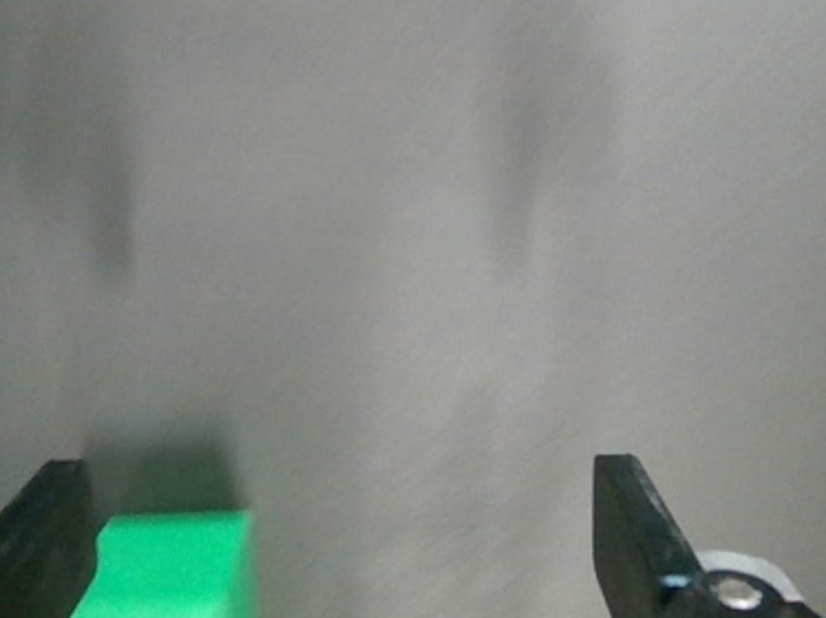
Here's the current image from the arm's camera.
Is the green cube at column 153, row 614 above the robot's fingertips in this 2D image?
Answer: no
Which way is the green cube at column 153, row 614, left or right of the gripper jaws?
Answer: left
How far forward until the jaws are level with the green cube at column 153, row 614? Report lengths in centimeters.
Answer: 0.9 centimetres
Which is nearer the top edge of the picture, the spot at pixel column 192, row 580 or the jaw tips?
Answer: the jaw tips
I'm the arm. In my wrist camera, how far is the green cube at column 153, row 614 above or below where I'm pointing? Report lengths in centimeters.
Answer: 2.6 centimetres down
